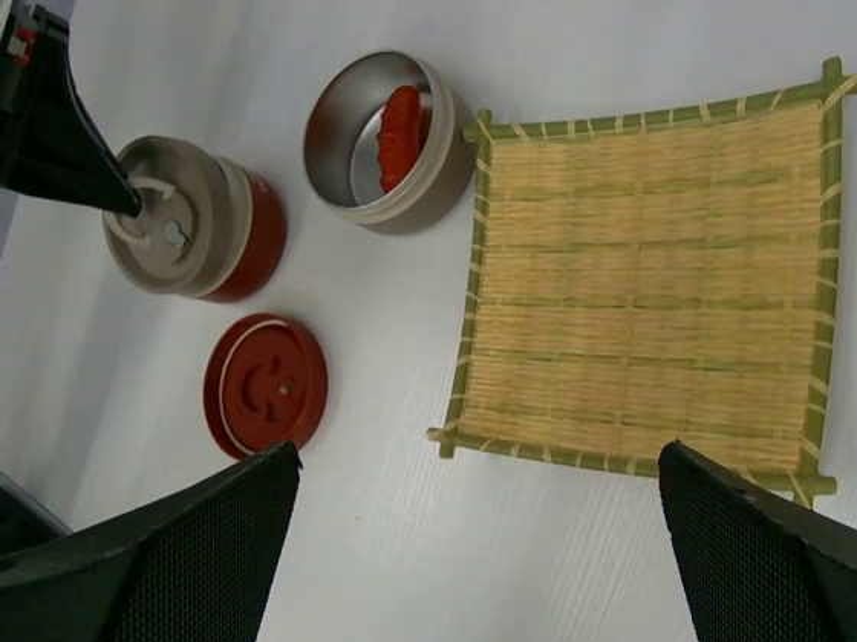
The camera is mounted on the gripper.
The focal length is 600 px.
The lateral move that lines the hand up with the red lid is 0.172 m to the left.
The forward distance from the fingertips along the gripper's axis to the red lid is 0.228 m.
